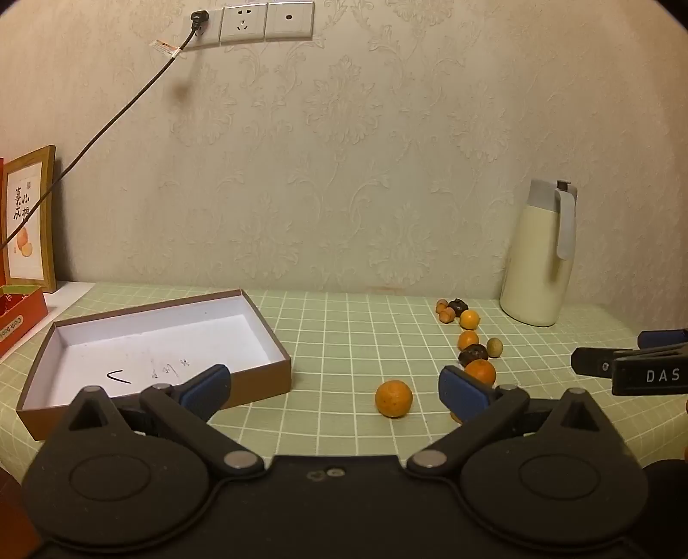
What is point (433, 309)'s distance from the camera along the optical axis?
567mm

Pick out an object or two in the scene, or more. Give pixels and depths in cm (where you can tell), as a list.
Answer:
- orange [394, 399]: 30.9 cm
- open brown box [151, 344]: 40.3 cm
- red box [19, 314]
- black cable [106, 127]

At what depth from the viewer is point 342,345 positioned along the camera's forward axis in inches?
17.70

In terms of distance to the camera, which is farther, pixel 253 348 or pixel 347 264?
pixel 347 264

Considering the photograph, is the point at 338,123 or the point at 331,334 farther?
the point at 338,123

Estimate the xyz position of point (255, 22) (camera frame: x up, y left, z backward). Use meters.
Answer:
(0.501, 0.152, -0.422)

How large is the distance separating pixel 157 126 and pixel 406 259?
1.862ft

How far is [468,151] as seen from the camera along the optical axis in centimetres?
53.3

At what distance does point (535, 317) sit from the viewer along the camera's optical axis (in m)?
0.513

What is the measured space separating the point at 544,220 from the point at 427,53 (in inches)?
14.71

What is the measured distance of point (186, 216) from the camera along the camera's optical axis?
57.1 centimetres

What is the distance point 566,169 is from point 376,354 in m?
0.583

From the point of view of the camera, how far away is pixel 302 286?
2.069 ft

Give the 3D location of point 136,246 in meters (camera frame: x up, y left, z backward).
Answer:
(0.098, 0.431, -0.587)

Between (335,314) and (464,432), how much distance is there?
0.465 meters

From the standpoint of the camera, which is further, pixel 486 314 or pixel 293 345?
pixel 486 314

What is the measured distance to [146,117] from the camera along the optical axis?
487 mm

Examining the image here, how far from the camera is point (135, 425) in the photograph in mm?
78
